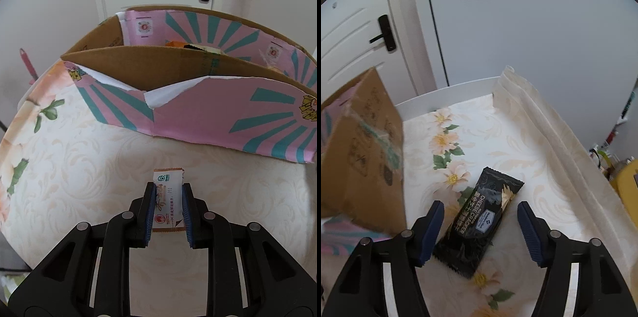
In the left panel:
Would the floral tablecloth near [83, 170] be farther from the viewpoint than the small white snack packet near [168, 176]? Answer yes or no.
yes

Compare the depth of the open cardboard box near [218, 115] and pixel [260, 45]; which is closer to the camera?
the open cardboard box near [218, 115]

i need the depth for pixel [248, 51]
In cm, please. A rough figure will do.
about 17 cm

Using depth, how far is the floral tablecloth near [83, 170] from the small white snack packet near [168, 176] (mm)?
about 96 mm

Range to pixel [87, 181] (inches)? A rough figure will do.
about 6 in

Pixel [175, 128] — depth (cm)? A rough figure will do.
about 15 cm

